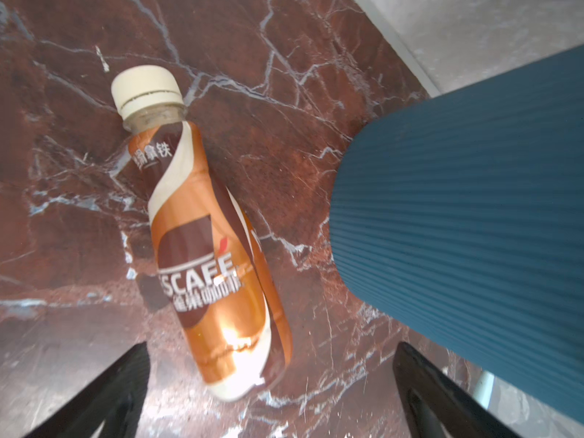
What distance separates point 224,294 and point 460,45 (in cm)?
36.6

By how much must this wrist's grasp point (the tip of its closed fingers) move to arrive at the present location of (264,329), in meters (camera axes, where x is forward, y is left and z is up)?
(0.033, 0.005, -0.003)

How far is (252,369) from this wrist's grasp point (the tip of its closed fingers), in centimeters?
3.6

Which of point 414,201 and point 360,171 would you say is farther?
point 360,171

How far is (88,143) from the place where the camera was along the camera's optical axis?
123 mm

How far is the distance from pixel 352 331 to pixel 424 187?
6.70 inches

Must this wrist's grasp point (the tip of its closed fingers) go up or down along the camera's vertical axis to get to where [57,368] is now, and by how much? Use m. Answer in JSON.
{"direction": "down", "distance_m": 0.026}

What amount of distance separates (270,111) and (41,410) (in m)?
0.220

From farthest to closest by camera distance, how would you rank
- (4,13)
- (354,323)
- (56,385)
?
(354,323) > (56,385) > (4,13)

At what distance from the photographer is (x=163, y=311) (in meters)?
0.154

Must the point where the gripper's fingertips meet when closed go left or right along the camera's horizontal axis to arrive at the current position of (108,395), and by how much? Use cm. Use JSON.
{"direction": "left", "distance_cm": 4.5}

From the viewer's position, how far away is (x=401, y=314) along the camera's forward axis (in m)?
0.206

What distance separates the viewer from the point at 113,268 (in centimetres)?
13.5

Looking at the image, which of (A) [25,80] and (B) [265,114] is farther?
(B) [265,114]

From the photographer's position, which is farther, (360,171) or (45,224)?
(360,171)

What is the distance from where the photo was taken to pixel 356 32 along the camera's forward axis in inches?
9.24

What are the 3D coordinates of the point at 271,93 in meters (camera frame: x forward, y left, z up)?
(0.186, 0.017, 0.089)

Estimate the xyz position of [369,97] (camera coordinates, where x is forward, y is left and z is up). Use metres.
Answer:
(0.254, -0.077, 0.114)

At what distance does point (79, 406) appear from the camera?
60 millimetres

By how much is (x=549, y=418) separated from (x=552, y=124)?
64.1 centimetres

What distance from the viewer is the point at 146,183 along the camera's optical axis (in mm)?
119

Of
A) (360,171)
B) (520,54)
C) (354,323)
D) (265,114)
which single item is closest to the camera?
(265,114)

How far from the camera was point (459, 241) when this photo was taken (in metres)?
0.148

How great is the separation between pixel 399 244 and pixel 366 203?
0.040 m

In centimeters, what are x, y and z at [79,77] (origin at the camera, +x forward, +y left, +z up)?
(11.8, 11.1, 6.9)

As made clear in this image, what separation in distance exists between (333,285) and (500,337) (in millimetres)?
128

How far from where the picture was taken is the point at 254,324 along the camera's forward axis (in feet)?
0.404
